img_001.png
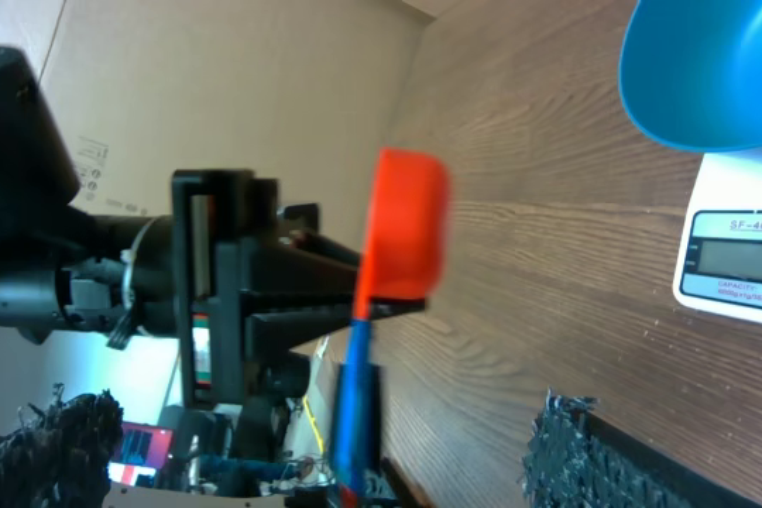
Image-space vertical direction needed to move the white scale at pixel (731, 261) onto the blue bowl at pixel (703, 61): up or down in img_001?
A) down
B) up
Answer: B
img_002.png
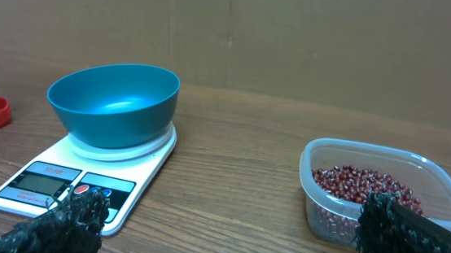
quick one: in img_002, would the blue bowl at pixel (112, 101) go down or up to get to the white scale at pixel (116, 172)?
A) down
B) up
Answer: A
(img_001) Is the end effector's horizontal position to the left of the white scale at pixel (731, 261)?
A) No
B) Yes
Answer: B
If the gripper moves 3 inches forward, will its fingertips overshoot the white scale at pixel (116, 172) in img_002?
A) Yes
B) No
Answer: B
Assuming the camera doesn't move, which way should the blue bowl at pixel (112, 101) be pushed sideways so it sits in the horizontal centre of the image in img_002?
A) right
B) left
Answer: A
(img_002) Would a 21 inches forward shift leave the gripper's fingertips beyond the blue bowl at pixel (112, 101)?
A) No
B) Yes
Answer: B
